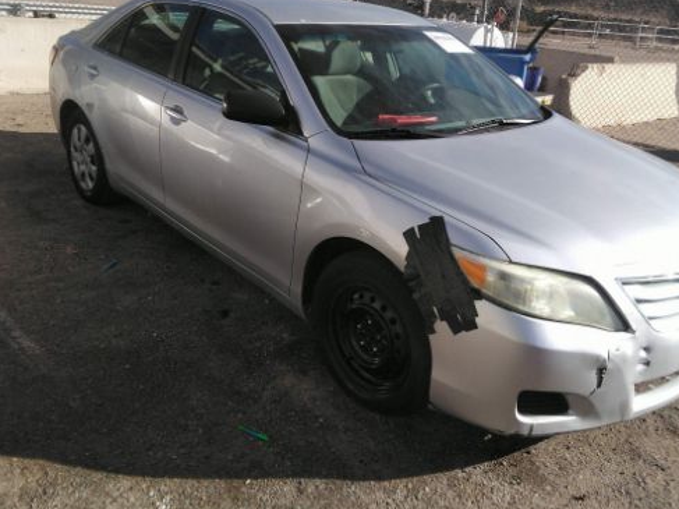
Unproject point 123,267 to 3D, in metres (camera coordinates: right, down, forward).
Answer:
(-1.31, 0.07, 4.19)

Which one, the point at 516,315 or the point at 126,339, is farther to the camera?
the point at 126,339

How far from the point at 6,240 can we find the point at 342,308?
268cm

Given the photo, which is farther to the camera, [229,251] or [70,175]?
[70,175]

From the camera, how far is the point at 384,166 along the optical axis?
8.99 ft

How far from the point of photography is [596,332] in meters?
2.26

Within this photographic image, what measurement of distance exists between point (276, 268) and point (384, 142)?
78 centimetres

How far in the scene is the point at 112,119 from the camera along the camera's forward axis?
433cm

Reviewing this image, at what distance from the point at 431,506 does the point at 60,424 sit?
1515 mm

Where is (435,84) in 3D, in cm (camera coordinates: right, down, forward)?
(51, -90, 353)

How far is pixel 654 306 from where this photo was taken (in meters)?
2.38

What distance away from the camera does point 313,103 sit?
3054 millimetres

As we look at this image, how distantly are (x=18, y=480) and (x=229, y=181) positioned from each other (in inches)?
60.8

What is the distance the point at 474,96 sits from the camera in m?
3.58

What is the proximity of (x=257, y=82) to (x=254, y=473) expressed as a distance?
6.00 feet

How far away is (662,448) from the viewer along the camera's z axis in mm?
2862

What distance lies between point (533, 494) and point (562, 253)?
96 cm

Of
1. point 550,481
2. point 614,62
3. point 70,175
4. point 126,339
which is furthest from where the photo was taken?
point 614,62

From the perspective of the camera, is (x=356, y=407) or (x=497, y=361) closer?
(x=497, y=361)

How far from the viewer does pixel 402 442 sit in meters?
2.81

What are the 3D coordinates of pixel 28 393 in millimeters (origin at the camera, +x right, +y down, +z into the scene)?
(-1328, 595, 3003)

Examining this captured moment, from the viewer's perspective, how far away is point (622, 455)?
282cm

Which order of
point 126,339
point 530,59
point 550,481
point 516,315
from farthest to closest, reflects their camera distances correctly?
point 530,59
point 126,339
point 550,481
point 516,315
